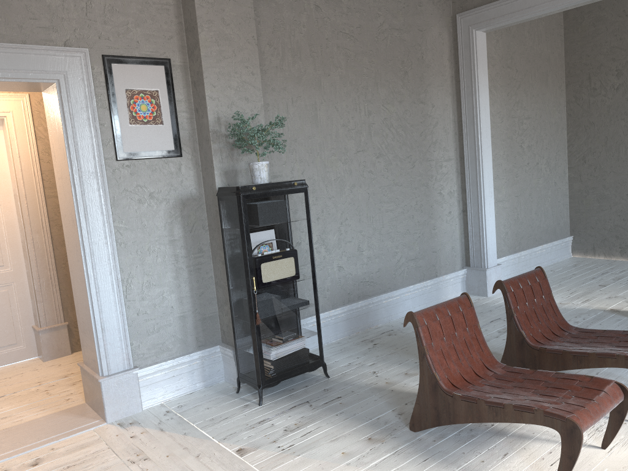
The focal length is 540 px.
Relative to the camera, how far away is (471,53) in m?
5.55

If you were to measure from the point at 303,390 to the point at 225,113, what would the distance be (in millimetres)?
2029

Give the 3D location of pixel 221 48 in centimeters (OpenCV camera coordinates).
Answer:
(-81, -131, 380)

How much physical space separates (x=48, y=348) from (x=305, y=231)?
2.88 meters

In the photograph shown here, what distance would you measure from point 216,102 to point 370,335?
7.93 feet

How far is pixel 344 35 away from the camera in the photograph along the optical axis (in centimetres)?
477

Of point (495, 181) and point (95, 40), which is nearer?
point (95, 40)

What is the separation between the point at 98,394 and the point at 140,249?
987 millimetres

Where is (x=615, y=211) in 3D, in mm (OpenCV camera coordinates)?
(3590, -305, 7016)

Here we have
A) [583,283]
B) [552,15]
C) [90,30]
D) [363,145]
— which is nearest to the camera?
[90,30]

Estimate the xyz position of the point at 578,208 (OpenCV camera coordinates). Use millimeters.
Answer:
(3275, -371, 7375)

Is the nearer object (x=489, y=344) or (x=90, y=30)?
(x=90, y=30)

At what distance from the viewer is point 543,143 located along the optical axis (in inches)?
275

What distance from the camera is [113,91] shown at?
3527mm

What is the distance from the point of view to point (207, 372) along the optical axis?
404 cm

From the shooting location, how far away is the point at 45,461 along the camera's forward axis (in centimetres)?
314

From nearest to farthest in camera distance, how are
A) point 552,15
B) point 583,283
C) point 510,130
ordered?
1. point 583,283
2. point 510,130
3. point 552,15

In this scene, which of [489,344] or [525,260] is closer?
[489,344]

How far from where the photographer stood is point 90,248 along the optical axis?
3.47 m

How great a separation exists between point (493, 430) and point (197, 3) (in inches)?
129

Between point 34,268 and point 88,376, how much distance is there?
5.49 ft

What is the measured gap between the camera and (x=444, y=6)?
18.4 ft

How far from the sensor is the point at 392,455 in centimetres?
287
